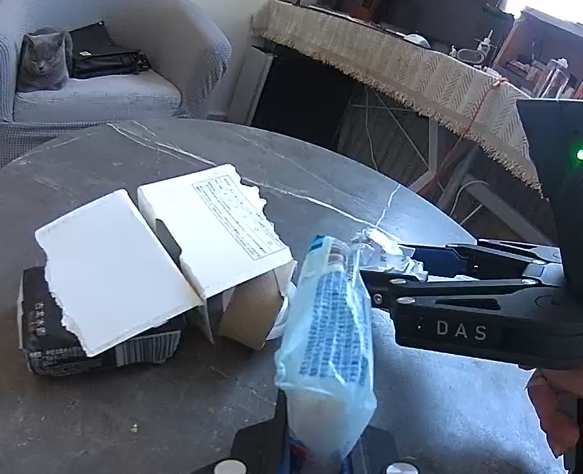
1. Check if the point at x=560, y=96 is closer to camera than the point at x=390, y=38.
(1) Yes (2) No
1
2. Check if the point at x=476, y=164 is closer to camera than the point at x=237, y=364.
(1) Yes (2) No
2
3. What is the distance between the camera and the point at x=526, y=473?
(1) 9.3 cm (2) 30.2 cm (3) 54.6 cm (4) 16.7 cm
4
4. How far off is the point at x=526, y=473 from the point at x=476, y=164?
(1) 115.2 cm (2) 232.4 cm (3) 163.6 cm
1
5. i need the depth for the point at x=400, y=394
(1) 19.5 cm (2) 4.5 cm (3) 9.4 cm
1
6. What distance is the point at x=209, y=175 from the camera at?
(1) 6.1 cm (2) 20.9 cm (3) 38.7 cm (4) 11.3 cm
2
